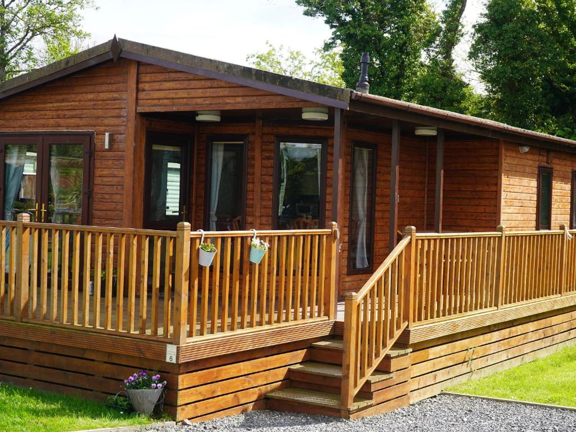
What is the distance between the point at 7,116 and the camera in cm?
1057

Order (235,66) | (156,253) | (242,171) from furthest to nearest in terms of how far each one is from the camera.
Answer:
1. (242,171)
2. (235,66)
3. (156,253)

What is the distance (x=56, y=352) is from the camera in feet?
22.4

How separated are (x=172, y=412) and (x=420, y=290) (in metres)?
2.81

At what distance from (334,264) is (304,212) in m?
2.25

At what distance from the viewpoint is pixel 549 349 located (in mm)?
10773

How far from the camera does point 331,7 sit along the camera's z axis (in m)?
27.5

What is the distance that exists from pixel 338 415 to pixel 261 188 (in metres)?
3.85

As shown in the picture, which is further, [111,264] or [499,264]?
[499,264]

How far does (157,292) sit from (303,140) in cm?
395

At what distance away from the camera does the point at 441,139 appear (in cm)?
974

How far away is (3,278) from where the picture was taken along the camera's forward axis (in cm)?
704

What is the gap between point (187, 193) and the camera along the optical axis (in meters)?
10.1

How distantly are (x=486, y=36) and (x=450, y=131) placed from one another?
16.3 meters

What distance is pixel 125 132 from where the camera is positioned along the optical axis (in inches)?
371

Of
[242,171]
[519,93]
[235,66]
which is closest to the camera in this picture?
[235,66]

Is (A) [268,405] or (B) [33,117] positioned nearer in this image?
(A) [268,405]

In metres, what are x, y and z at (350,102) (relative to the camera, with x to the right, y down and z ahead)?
(0.64, -1.17, 7.60)

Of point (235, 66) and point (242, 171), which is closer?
point (235, 66)

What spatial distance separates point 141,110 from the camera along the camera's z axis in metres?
9.20

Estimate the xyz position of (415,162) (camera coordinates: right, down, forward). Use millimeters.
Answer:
(1986, -825, 11469)

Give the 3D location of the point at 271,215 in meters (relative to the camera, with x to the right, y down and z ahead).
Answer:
(-0.22, 0.00, 9.62)

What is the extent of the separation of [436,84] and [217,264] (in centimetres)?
2153
